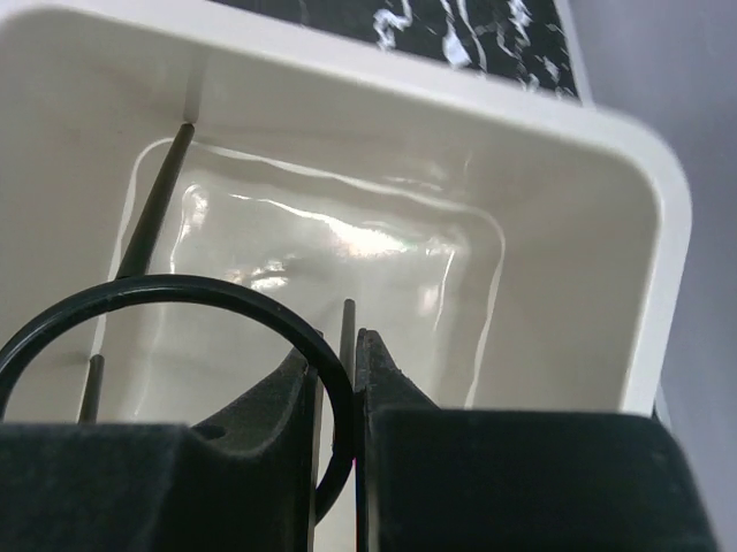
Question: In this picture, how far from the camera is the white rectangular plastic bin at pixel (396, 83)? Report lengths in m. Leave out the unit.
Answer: 0.15

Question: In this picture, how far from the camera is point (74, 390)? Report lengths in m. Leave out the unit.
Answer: 0.24

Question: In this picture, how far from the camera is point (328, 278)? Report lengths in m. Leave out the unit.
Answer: 0.27

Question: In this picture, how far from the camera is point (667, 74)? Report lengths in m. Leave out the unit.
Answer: 0.28

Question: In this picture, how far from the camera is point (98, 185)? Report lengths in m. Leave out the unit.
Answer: 0.21

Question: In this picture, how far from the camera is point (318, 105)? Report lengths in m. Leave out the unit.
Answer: 0.17

